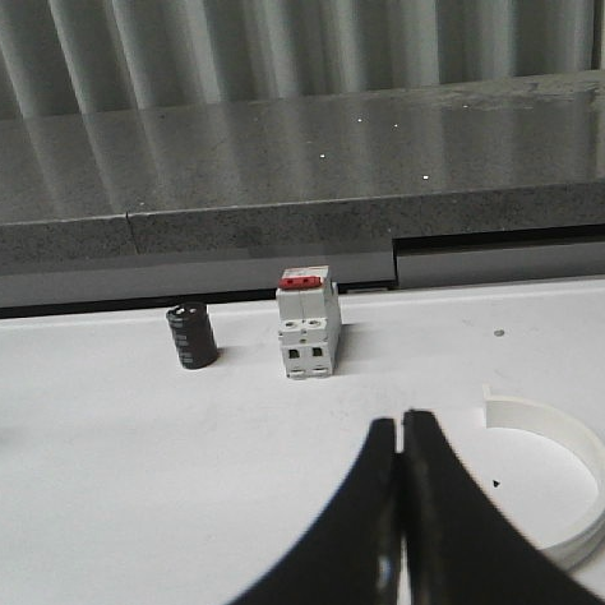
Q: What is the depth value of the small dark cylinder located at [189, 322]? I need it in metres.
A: 0.481 m.
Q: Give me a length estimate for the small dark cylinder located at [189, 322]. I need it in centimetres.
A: 5.2 cm.
